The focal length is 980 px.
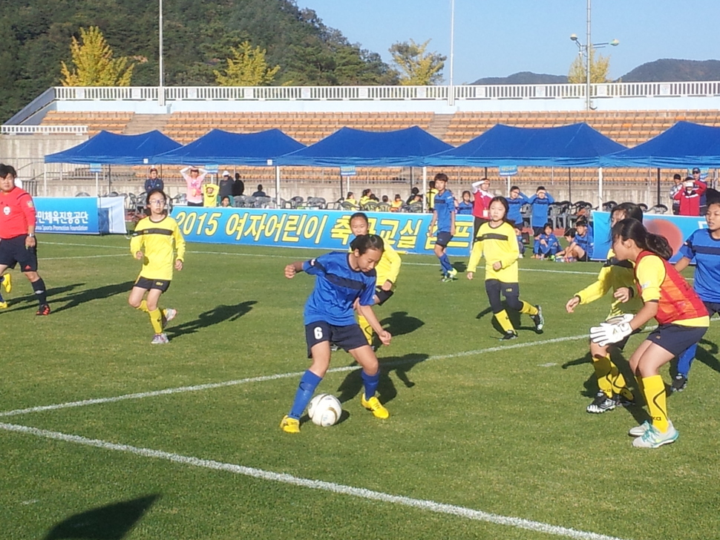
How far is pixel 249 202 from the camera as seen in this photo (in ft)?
109

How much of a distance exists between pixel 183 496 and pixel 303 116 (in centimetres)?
4064

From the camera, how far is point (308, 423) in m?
7.95

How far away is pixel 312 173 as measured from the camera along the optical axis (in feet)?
139

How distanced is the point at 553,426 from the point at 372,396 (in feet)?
4.95

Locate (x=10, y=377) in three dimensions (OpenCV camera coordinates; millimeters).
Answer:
(-3468, 1063, 9695)

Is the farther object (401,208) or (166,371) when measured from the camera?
(401,208)

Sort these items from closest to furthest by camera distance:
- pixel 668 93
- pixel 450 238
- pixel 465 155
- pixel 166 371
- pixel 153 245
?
pixel 166 371 < pixel 153 245 < pixel 450 238 < pixel 465 155 < pixel 668 93

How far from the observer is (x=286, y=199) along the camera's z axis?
132ft

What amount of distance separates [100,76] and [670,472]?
60.8m

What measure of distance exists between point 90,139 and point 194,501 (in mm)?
30591

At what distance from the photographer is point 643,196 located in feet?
117

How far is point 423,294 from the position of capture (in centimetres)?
1612

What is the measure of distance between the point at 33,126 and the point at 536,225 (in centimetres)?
3010

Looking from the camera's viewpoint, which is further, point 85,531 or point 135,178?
point 135,178

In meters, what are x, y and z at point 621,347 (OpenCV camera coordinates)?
(2.32, 0.69, 8.67)

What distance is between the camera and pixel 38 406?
849cm

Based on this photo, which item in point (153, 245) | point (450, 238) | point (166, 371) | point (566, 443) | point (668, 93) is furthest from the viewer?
point (668, 93)

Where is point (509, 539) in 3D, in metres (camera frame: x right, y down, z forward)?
(0.84, 1.51, 5.46)

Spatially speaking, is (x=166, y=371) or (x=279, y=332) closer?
(x=166, y=371)

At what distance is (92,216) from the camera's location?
96.4 ft

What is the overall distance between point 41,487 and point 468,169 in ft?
115

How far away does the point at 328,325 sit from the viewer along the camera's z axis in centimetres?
781
